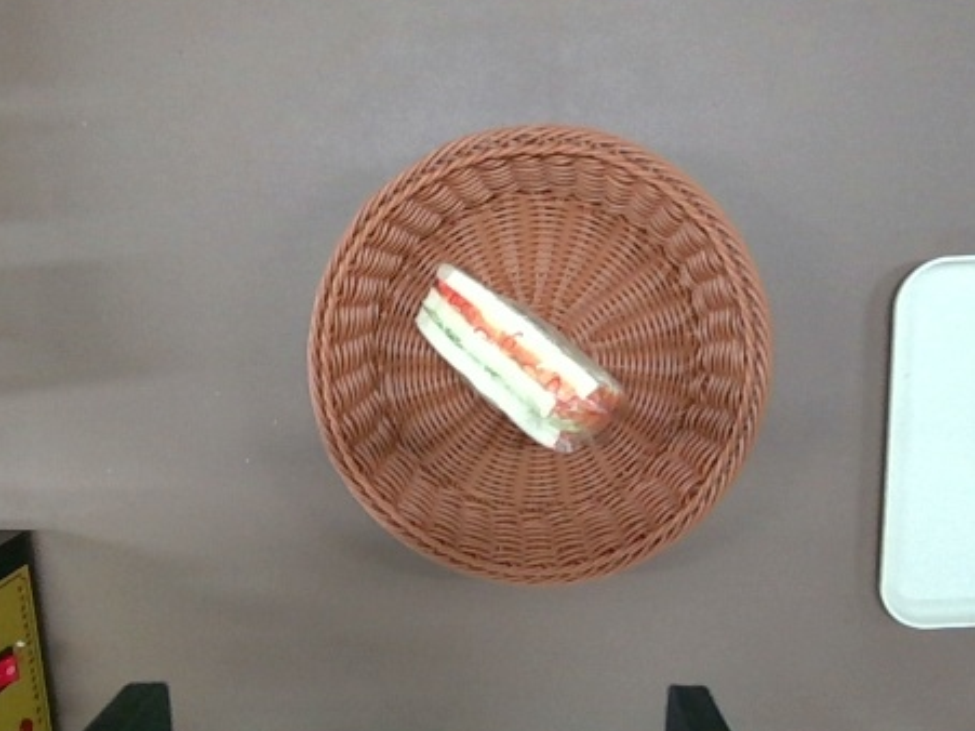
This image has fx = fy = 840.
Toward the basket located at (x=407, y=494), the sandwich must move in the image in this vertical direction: down.
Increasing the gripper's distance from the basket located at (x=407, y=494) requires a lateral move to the right.
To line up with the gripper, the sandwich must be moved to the left in this image.
